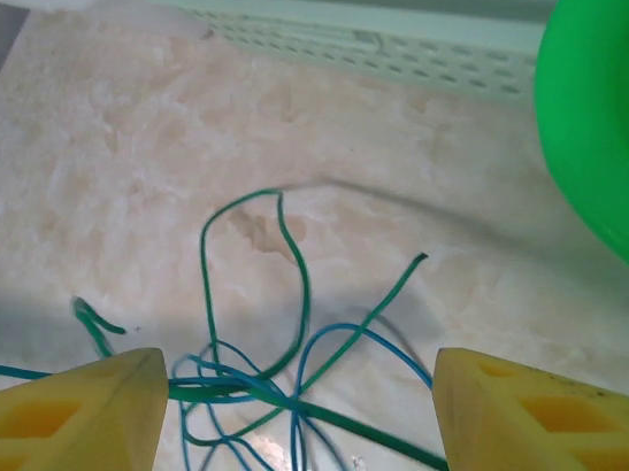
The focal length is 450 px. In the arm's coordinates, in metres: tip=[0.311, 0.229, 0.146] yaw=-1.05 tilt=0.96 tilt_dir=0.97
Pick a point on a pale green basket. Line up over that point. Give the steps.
Pale green basket: at (431, 2)
Spot straight below the gripper: (459, 375)
Error right in the image ≈ 0.014 m (as if seen from straight overhead; perspective puts the point's pixel left of the landing spot)
Error up in the image ≈ 0.201 m
Image right, in the arm's axes = (cos(yaw), sin(yaw)) = (cos(-1.05), sin(-1.05)) = (0.498, -0.867)
Image up, in the arm's axes = (-sin(yaw), cos(yaw)) = (0.867, 0.498)
Move = error right × image right + error up × image up = 0.014 × (0.498, -0.867) + 0.201 × (0.867, 0.498) = (0.181, 0.088) m
New position = tip + move = (0.311, 0.229) + (0.181, 0.088) = (0.492, 0.317) m
Distance to move = √(0.181² + 0.088²) = 0.201 m
Lined up already (within 0.02 m)? 0.201 ≥ 0.02, so no
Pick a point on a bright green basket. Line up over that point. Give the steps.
Bright green basket: at (600, 75)
Spot straight below the gripper: (459, 375)
Error right in the image ≈ 0.069 m
Error up in the image ≈ 0.072 m
Image right, in the arm's axes = (cos(yaw), sin(yaw)) = (cos(-1.05), sin(-1.05)) = (0.498, -0.867)
Image up, in the arm's axes = (-sin(yaw), cos(yaw)) = (0.867, 0.498)
Move = error right × image right + error up × image up = 0.069 × (0.498, -0.867) + 0.072 × (0.867, 0.498) = (0.097, -0.024) m
New position = tip + move = (0.311, 0.229) + (0.097, -0.024) = (0.408, 0.205) m
Distance to move = √(0.097² + (-0.024)²) = 0.100 m
Lined up already (within 0.02 m)? 0.100 ≥ 0.02, so no
